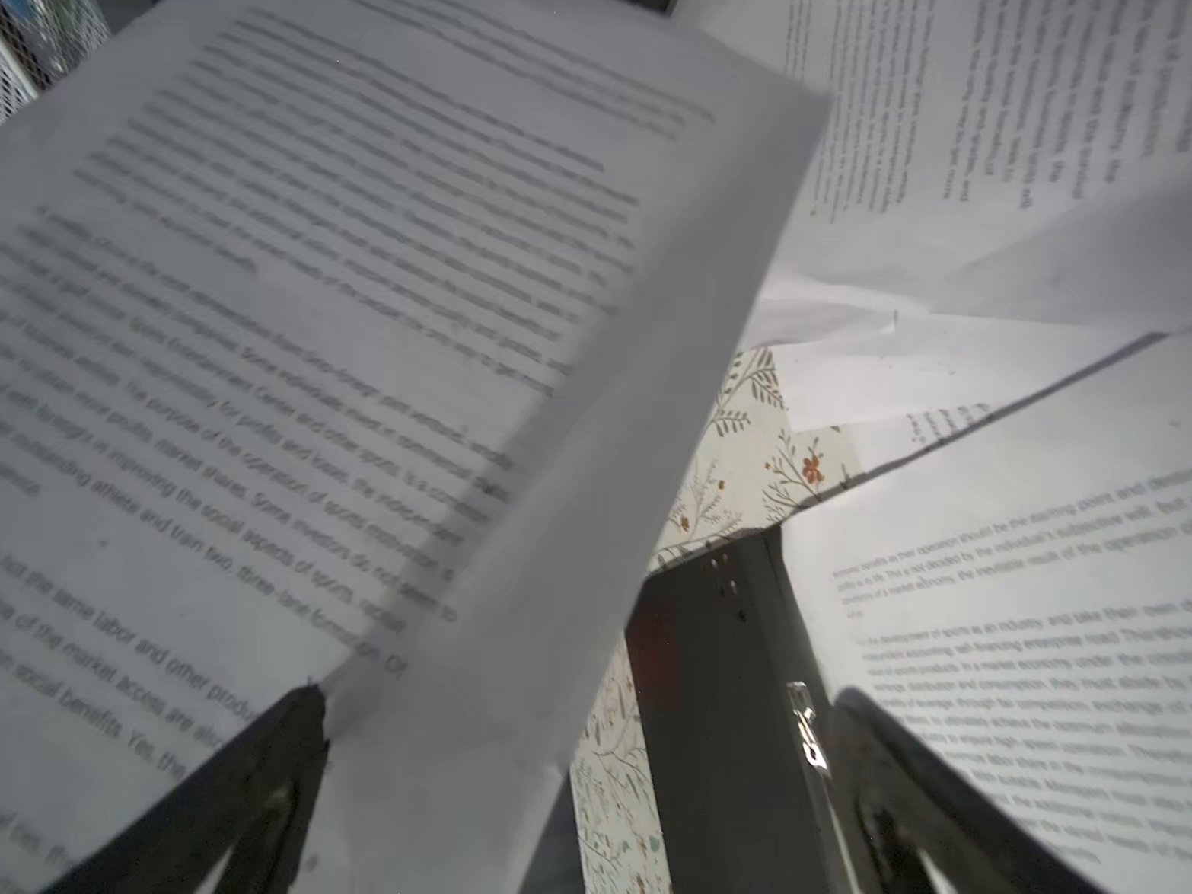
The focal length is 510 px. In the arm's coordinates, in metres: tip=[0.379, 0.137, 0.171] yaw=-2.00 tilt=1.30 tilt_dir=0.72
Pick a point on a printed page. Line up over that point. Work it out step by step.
Printed page: at (1067, 591)
Where the gripper would land: (1117, 610)
Error right in the image ≈ -0.011 m
Error up in the image ≈ 0.000 m
Image right, in the arm's axes = (cos(yaw), sin(yaw)) = (cos(-2.00), sin(-2.00)) = (-0.416, -0.909)
Image up, in the arm's axes = (-sin(yaw), cos(yaw)) = (0.909, -0.416)
Move = error right × image right + error up × image up = -0.011 × (-0.416, -0.909) + 0.000 × (0.909, -0.416) = (0.005, 0.010) m
New position = tip + move = (0.379, 0.137) + (0.005, 0.010) = (0.384, 0.147) m
Length of the move = √(0.005² + 0.010²) = 0.011 m
Lined up already (within 0.02 m)? 0.011 < 0.02, so yes
